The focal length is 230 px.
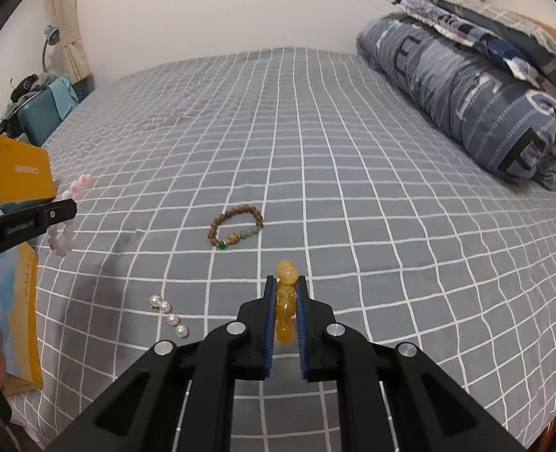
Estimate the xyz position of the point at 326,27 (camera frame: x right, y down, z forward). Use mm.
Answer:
(201, -883, 740)

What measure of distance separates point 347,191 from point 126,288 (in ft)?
0.98

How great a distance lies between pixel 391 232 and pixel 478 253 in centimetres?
13.2

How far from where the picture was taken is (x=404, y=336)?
0.573 ft

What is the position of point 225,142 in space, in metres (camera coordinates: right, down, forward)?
(-0.099, -0.156, 0.413)

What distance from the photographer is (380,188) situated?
0.30 metres

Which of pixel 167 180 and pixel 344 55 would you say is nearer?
pixel 167 180

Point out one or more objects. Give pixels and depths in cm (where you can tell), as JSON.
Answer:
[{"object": "bed", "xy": [236, 227], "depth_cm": 26.5}, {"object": "yellow bead bracelet", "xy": [287, 279]}, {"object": "rolled blue duvet", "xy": [471, 94]}]

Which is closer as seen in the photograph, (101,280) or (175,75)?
(101,280)

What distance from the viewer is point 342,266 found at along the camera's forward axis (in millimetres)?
227

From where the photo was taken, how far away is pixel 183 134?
0.45 metres

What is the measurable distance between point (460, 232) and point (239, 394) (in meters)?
0.31

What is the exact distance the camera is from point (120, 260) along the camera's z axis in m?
0.23

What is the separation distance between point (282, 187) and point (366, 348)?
0.27 metres

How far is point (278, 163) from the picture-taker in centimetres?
35.4

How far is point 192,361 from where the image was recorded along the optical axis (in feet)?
0.20

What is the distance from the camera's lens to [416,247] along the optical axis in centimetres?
23.4

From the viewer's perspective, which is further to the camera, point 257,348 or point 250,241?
point 250,241
